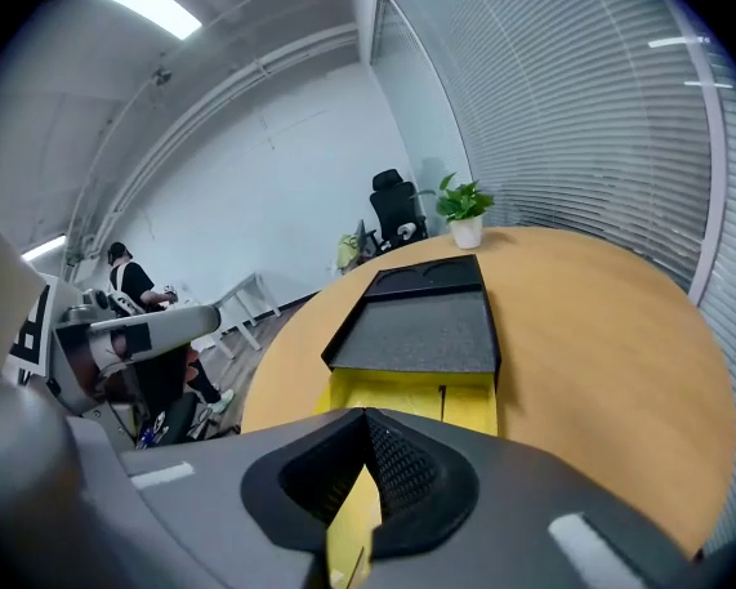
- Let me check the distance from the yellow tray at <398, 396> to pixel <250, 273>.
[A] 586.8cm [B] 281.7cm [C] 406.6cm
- B
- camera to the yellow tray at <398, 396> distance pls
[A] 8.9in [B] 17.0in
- A
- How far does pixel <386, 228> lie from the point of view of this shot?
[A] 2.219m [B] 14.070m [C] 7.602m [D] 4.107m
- A
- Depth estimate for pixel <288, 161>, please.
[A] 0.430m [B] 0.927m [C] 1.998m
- C
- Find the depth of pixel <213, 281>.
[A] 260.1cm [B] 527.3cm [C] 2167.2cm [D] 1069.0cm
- A
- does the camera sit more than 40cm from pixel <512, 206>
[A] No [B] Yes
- B
